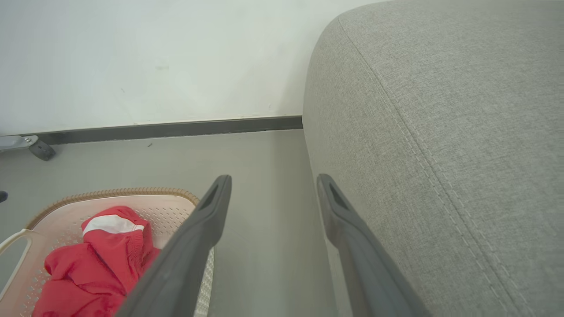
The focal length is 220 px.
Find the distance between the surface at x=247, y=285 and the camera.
401mm or so.

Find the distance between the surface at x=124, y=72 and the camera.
481mm or so.

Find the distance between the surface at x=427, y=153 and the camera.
151mm or so.

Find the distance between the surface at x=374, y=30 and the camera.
257mm or so.

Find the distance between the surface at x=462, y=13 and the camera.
237mm or so.

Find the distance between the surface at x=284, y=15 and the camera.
407mm or so.

